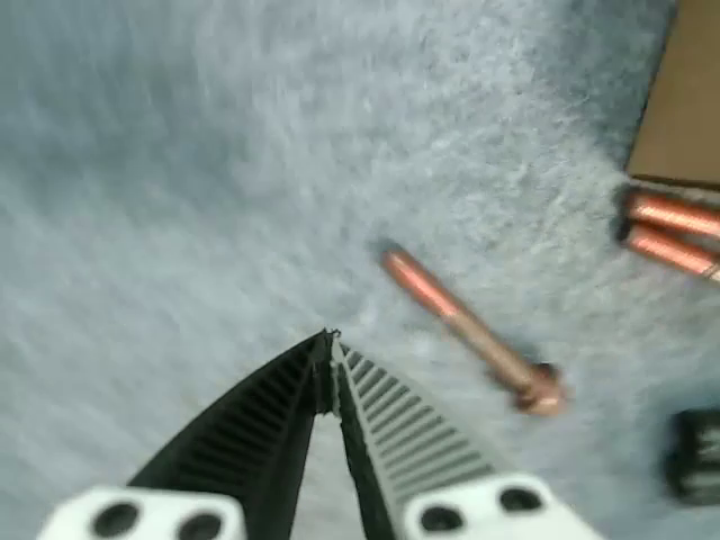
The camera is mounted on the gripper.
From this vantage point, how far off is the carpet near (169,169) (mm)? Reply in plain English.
The carpet near (169,169) lies at roughly 163 mm from the camera.
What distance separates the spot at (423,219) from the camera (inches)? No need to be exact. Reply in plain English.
The spot at (423,219) is at a depth of 7 in.
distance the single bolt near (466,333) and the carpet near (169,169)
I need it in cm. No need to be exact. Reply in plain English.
Going straight from the single bolt near (466,333) to the carpet near (169,169) covers 11 cm.
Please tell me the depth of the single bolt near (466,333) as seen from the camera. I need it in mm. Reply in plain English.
The camera sees the single bolt near (466,333) at a depth of 173 mm.
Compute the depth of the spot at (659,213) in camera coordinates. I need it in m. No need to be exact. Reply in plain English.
The distance from the camera to the spot at (659,213) is 0.16 m.
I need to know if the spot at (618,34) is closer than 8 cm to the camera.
no
